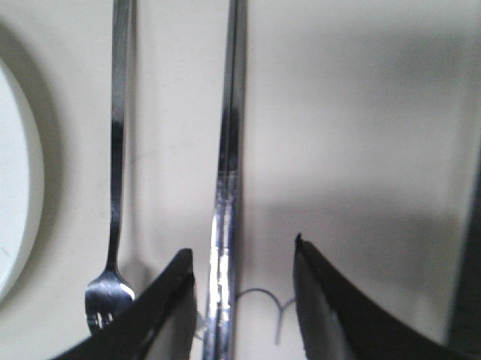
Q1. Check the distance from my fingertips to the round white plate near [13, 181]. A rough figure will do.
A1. 0.13 meters

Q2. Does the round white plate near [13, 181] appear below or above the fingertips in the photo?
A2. above

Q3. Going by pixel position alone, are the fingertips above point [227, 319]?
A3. yes

